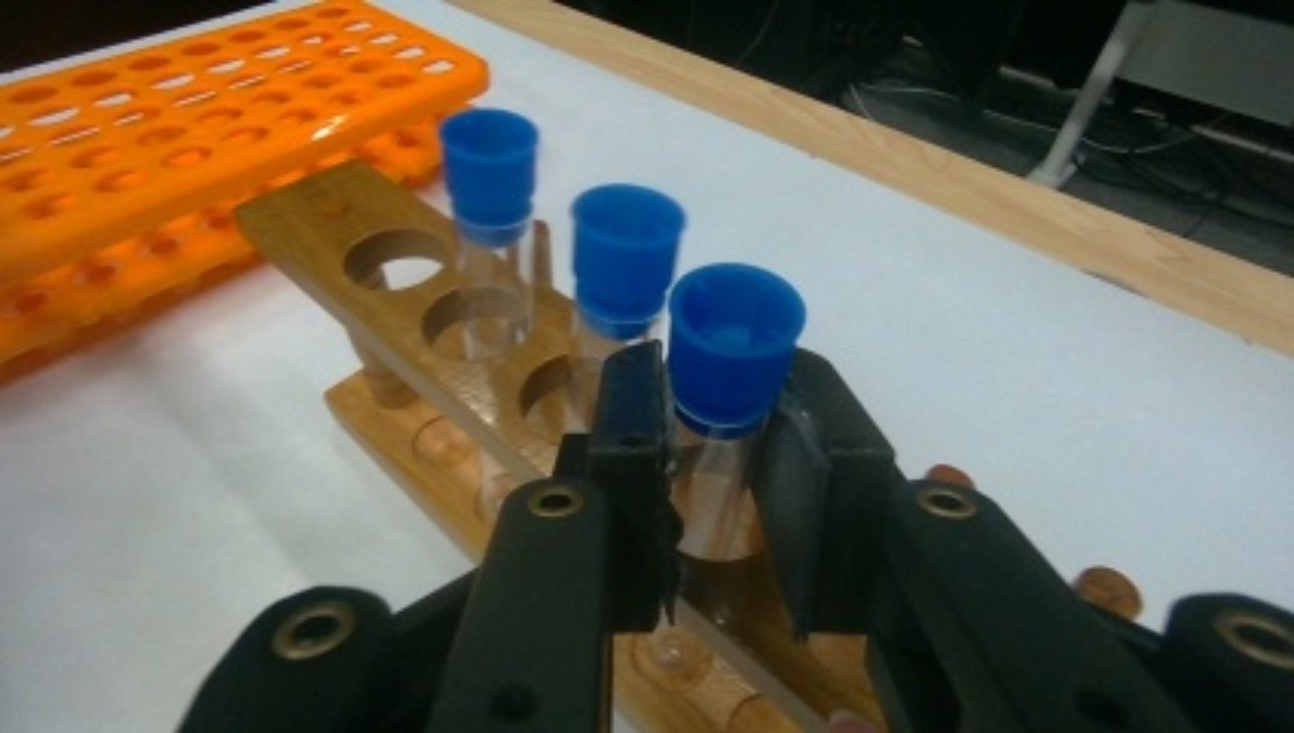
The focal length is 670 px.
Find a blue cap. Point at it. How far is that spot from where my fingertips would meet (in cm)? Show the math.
Where the fingertips would meet: at (698, 404), depth ≈ 11.2 cm
Blue cap: at (733, 303), depth ≈ 7.7 cm
Forward = object depth - fingertip depth = 7.7 - 11.2 = -3.5 cm
Right of the fingertips ≈ 0.1 cm
Down from the fingertips ≈ -1.4 cm
Total distance = √(forward² + right² + down²) = √((-3.5)² + 0.1² + (-1.4)²) = 3.8 cm
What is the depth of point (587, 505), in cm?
6.7
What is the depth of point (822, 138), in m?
0.401
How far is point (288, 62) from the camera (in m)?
0.300
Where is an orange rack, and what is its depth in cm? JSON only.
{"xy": [160, 132], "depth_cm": 25.8}
